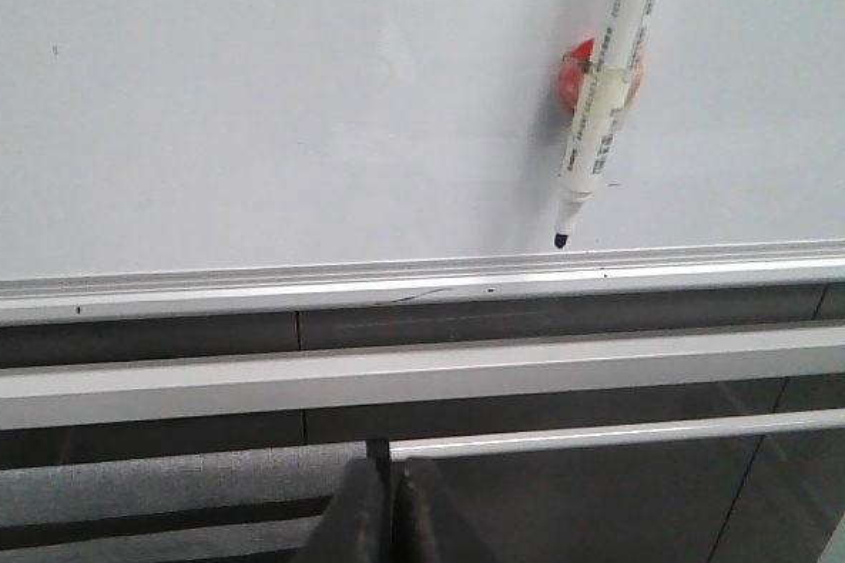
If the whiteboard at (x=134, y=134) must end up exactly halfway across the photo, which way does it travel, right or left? Right
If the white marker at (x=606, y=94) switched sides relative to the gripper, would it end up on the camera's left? Yes
